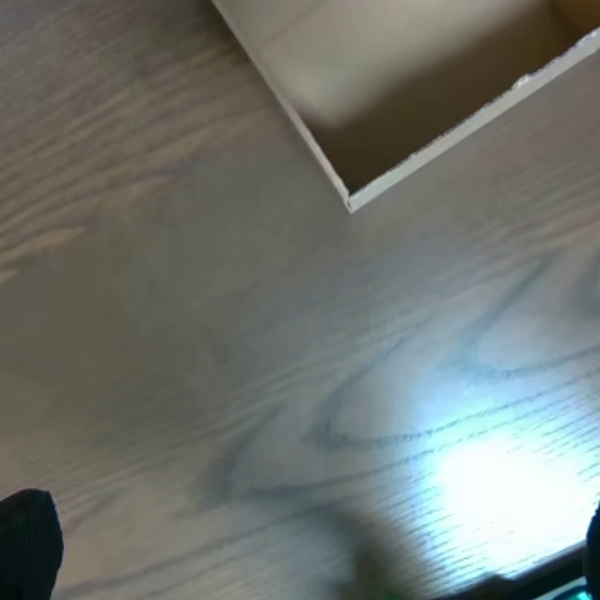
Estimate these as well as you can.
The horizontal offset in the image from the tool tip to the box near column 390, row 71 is 49 millimetres right.
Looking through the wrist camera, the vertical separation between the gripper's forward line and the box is 52 millimetres up.
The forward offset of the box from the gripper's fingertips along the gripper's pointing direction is 352 millimetres.
